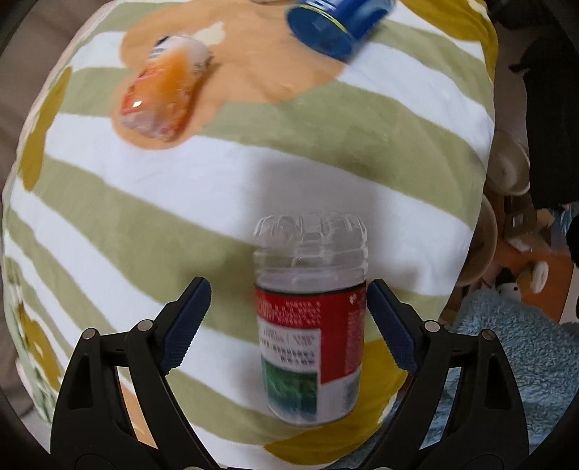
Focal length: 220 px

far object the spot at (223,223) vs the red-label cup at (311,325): the spot at (223,223)
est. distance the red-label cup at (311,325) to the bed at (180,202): 5.0 inches
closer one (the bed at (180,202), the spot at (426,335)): the spot at (426,335)
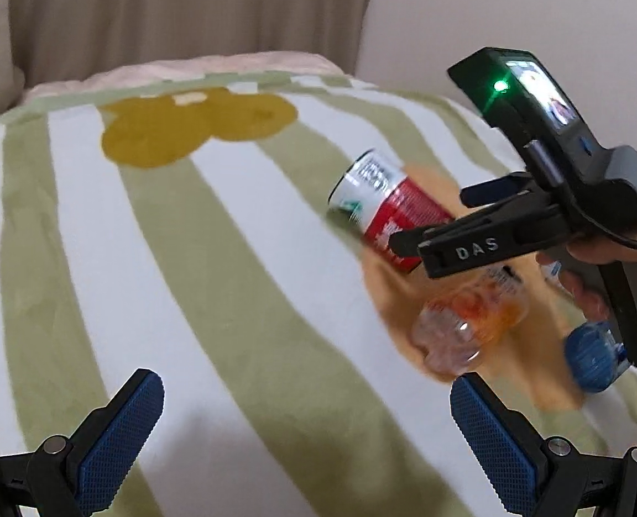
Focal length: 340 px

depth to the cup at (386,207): 10.2 inches
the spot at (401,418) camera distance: 7.7 inches
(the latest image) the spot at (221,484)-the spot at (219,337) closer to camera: the spot at (221,484)
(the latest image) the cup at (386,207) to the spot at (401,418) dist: 6.1 inches
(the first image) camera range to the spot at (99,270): 6.5 inches
